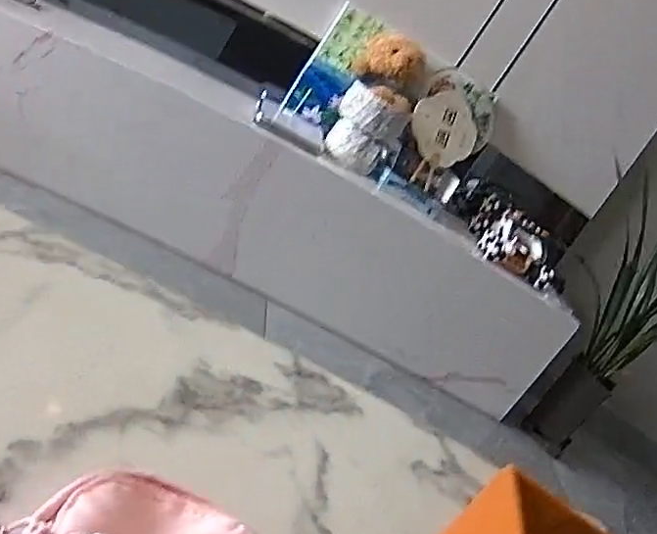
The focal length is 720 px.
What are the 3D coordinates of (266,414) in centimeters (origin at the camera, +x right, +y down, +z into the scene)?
(-3.3, 7.9, 38.6)

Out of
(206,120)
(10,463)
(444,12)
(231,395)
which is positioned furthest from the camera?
(444,12)

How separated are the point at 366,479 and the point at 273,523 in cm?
8.8

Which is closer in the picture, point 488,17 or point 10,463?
point 10,463

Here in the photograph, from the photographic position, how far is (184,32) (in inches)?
63.83

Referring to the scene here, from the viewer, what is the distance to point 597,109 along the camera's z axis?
5.530 feet

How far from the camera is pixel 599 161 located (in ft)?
5.70

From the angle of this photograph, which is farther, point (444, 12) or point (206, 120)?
point (444, 12)

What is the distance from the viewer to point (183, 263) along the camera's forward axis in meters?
1.49

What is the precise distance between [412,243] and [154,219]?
528 millimetres

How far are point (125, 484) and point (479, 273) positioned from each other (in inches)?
54.39

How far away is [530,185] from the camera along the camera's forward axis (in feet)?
5.79

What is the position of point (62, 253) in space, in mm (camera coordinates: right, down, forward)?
(-155, -12, 414)

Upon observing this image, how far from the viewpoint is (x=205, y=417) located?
1.161 ft

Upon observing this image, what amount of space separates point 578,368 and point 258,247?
0.82 meters

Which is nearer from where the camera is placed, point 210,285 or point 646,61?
point 210,285

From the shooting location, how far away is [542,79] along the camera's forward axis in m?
1.66

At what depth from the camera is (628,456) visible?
2068 mm

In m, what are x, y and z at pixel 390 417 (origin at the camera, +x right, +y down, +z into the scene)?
(0.040, 0.095, 0.463)

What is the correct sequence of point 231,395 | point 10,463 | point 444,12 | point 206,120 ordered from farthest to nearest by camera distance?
point 444,12
point 206,120
point 231,395
point 10,463

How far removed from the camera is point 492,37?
161.9 centimetres

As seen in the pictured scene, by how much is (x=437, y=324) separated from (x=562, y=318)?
0.955 ft

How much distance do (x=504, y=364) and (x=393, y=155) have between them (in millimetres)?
533
